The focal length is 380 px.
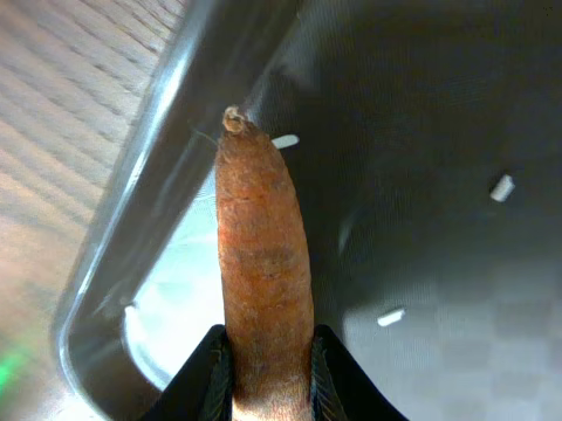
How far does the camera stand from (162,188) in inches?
3.50

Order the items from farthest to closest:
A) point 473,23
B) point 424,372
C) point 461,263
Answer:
point 424,372 > point 461,263 > point 473,23

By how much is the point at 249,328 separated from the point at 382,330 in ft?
0.14

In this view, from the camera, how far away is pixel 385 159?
0.08 m

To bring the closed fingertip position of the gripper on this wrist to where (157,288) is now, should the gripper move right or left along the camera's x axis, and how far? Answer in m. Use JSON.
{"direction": "left", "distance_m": 0.031}

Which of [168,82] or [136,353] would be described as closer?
[168,82]

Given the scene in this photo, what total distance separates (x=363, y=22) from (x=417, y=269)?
0.06m

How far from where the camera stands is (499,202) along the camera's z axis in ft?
0.26

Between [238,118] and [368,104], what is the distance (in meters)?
0.03

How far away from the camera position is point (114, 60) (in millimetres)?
79

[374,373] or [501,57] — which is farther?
[374,373]

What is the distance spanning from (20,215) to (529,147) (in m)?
0.13

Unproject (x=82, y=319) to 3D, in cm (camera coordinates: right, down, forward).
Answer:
(-6.1, 3.4, 11.4)

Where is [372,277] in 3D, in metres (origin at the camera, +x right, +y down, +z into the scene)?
(0.022, 0.016, 0.094)

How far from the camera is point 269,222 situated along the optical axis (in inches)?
2.96

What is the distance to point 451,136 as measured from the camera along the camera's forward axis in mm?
74

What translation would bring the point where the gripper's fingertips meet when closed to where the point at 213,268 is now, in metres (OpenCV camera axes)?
(-0.013, -0.019, 0.005)

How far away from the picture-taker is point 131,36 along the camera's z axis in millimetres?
76

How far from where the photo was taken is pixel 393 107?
0.237 feet

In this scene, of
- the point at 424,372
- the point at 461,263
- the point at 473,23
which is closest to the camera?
the point at 473,23

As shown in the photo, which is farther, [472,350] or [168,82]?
[472,350]

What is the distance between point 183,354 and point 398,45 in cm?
10.7

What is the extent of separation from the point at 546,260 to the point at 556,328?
21 millimetres

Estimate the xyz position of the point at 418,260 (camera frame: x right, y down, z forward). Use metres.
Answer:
(0.032, 0.012, 0.089)

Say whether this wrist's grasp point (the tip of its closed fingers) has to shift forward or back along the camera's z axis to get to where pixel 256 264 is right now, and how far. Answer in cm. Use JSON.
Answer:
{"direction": "back", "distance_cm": 1.9}

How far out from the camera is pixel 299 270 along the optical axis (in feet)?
0.26

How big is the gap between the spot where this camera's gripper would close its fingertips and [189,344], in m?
0.04
